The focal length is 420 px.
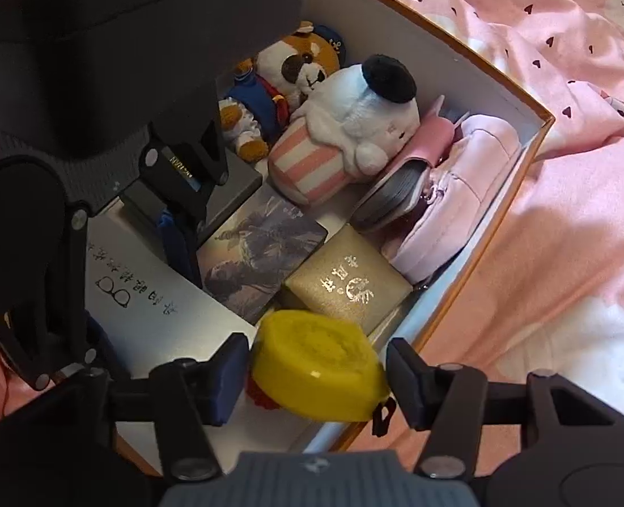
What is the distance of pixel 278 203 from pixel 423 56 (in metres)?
0.143

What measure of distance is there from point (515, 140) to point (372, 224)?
111mm

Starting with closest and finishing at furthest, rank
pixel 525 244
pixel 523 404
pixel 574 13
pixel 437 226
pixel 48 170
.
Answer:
pixel 523 404
pixel 48 170
pixel 437 226
pixel 525 244
pixel 574 13

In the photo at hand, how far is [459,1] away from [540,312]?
34.0 cm

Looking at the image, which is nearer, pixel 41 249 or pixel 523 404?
pixel 523 404

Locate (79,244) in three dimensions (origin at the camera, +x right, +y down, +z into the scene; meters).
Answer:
(-0.091, -0.003, 0.149)

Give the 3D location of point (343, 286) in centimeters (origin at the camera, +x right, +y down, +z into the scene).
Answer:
(1.8, 1.9, 25.2)

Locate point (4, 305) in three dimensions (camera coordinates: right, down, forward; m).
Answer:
(-0.109, 0.019, 0.120)

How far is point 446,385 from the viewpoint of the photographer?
0.306 ft

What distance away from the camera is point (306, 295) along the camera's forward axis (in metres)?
0.249

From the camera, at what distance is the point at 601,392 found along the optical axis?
0.646 feet

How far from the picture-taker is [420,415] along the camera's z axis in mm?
91

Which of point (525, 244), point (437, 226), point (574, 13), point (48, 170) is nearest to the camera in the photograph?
point (48, 170)

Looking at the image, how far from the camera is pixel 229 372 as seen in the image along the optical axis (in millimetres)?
105

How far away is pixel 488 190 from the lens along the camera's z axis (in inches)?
9.54

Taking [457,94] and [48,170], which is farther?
[457,94]

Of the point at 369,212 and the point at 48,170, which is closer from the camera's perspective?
the point at 48,170

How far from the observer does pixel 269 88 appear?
0.284 m

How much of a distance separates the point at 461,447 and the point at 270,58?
283 millimetres

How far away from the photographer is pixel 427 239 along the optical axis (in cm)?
24.3

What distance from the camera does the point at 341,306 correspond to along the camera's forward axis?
0.813ft

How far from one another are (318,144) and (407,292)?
10.9 centimetres

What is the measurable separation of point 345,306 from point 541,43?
392 millimetres
